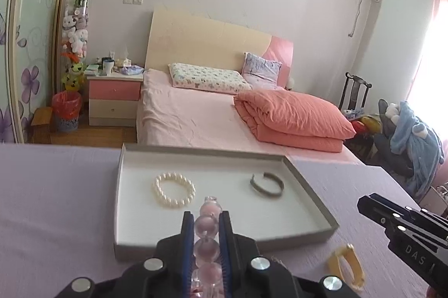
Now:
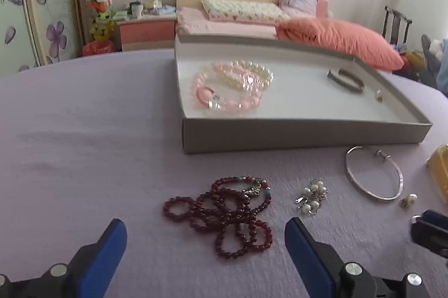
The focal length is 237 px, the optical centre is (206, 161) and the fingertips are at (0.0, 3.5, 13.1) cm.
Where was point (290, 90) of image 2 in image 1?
[210, 202]
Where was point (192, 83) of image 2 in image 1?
[129, 199]
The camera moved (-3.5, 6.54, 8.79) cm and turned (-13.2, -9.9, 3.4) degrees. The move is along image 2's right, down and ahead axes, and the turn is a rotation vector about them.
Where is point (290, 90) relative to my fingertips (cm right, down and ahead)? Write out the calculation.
Same point in image 1: (210, 202)
Lens distortion: too large to triangulate
Estimated depth ≈ 27.0 cm
Right of the camera ≈ 10.2 cm
Down from the camera ≈ -8.7 cm
From the fingertips = (right, down, depth) − fingertips = (10.2, -8.7, 27.0) − (0.0, 3.5, 13.1) = (10.2, -12.2, 13.9) cm
Between the fingers? no
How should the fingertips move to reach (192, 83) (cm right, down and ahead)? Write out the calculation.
Same point in image 1: (129, 199)
Lens distortion: too large to triangulate
Estimated depth ≈ 24.7 cm
Right of the camera ≈ -1.5 cm
Down from the camera ≈ -8.5 cm
From the fingertips = (right, down, depth) − fingertips = (-1.5, -8.5, 24.7) − (0.0, 3.5, 13.1) = (-1.5, -12.0, 11.6) cm
Between the fingers? no
